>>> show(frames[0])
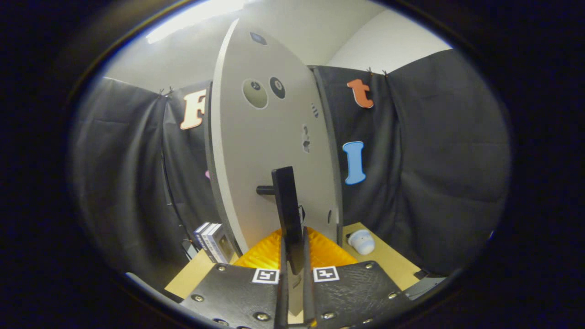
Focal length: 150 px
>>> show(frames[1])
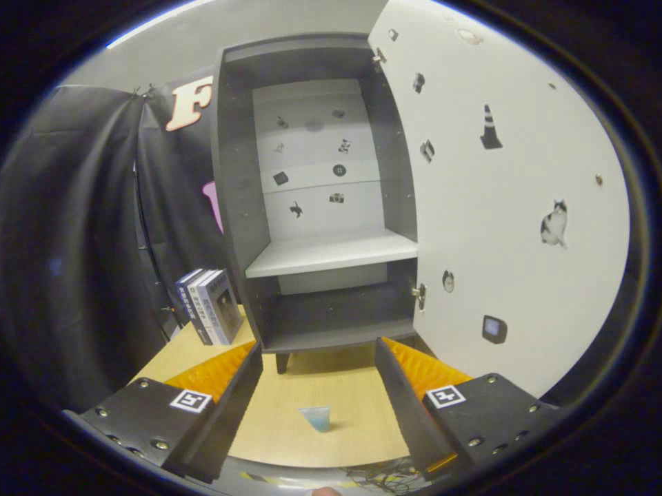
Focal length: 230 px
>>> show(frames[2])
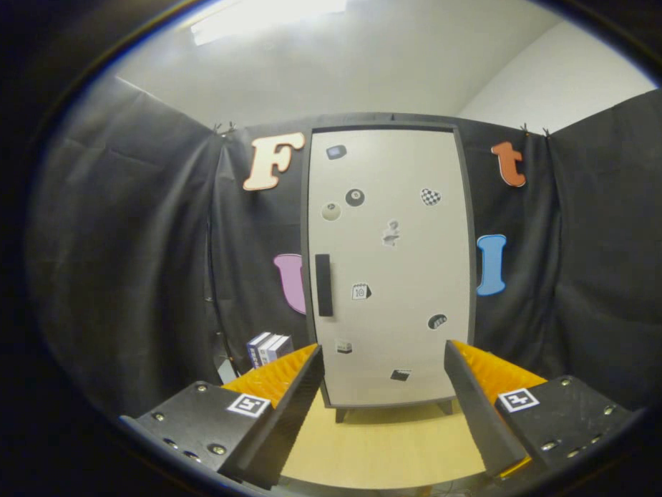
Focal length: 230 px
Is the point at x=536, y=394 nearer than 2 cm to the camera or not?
no

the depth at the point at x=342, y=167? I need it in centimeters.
40.4

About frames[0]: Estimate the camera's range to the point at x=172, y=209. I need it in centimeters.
62.0

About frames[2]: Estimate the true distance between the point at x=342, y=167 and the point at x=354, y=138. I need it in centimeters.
7.4

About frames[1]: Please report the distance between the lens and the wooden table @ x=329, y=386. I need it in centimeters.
44.0

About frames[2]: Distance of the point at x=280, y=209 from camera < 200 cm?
yes

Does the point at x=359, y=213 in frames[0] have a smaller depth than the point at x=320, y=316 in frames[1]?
yes

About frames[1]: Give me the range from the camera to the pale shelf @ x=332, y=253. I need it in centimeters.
46.5

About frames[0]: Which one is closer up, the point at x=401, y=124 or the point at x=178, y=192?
point at x=401, y=124

